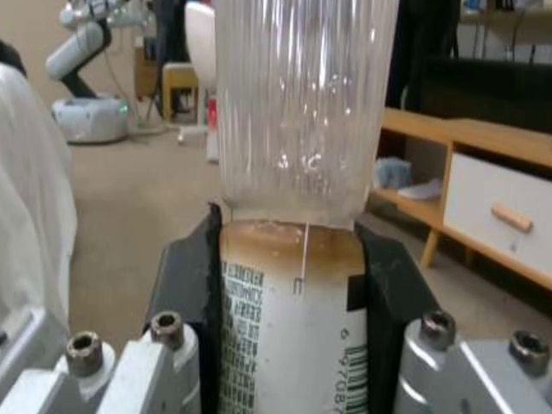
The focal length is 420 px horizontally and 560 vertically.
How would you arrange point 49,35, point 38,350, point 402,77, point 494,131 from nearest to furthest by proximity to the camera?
1. point 38,350
2. point 494,131
3. point 402,77
4. point 49,35

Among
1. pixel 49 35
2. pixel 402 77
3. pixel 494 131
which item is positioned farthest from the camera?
pixel 49 35

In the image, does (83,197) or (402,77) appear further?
(402,77)

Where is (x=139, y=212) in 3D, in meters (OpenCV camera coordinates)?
(-0.611, 0.016, 1.813)

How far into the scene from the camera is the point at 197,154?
110.01 inches

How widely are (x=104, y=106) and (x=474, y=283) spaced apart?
7.865 ft

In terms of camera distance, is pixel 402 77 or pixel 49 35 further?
pixel 49 35

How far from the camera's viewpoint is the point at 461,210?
1.36 metres

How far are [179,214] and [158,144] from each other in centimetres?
120.2

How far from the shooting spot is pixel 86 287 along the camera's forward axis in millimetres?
1252

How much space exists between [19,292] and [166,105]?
3476 millimetres

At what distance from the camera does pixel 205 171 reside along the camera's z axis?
2.45 meters

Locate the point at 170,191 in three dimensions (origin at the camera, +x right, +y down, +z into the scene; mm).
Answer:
(-532, -59, 2071)

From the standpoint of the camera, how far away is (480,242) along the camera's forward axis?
51.15 inches

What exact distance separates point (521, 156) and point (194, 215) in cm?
121.6

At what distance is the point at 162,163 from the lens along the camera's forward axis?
252.5 centimetres

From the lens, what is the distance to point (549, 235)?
1109 mm

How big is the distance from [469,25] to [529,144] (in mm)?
2120

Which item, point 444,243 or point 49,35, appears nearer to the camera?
point 444,243

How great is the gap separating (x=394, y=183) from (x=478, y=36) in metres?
1.84

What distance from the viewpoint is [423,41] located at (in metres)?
2.20

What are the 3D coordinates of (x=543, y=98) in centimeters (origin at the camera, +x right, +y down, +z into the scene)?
(84.8, -25.6, 140.6)

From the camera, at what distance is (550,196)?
43.70 inches
